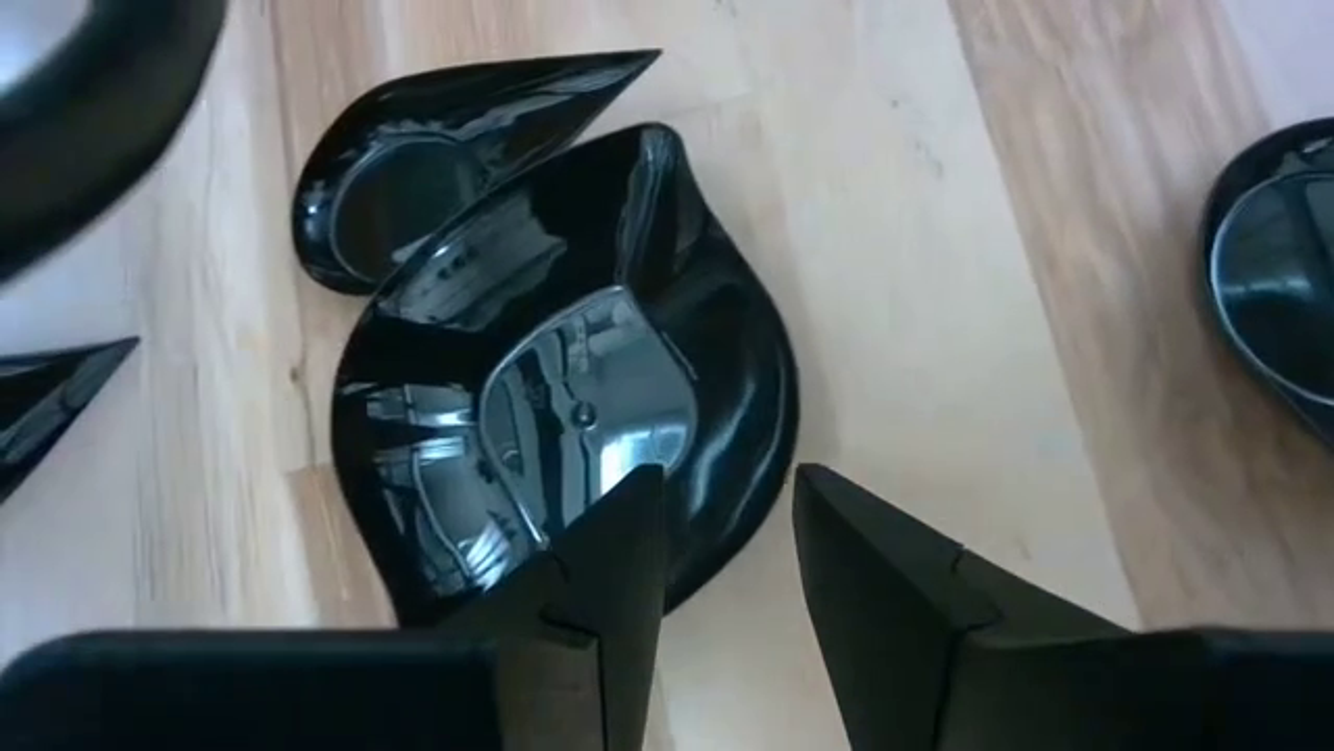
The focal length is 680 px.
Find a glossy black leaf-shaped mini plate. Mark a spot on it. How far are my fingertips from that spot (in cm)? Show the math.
Where the fingertips would meet: pixel (733, 500), depth ≈ 11.0 cm
Glossy black leaf-shaped mini plate: pixel (567, 355), depth ≈ 12.8 cm
Ahead = object depth - fingertip depth = 12.8 - 11.0 = 1.8 cm
Right of the fingertips ≈ -3.0 cm
Down from the fingertips ≈ -2.4 cm
Distance = √(ahead² + right² + down²) = √(1.8² + (-3.0)² + (-2.4)²) = 4.2 cm
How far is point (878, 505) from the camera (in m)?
0.088
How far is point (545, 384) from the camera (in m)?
0.128
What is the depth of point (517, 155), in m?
0.140
